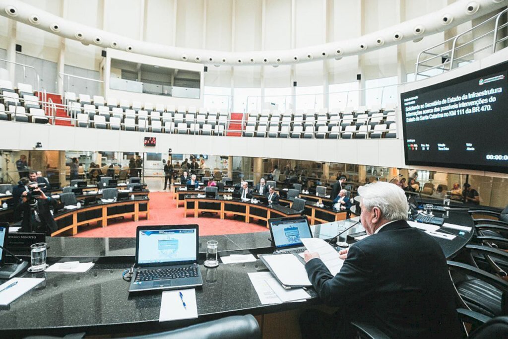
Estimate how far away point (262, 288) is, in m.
1.71
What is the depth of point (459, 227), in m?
3.27
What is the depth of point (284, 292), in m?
1.63
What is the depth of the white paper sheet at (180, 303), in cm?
146.6
